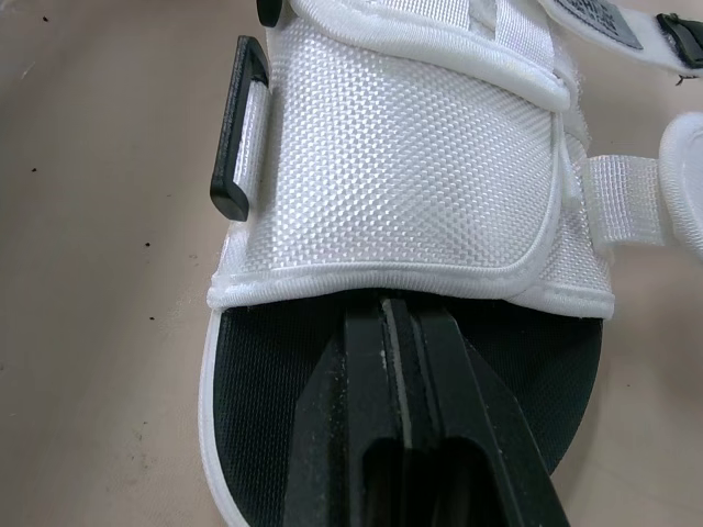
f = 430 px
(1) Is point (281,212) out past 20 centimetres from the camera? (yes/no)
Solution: no
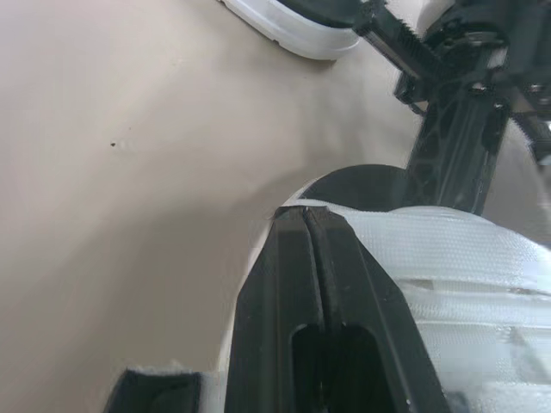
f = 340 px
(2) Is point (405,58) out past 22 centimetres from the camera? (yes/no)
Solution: no
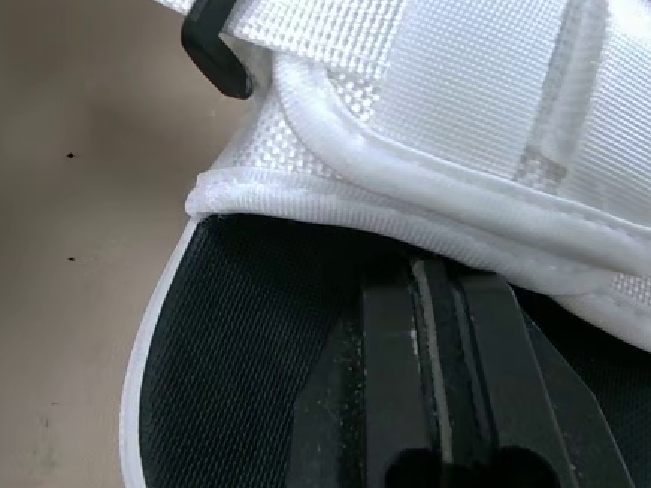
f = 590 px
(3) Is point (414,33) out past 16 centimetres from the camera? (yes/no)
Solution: no
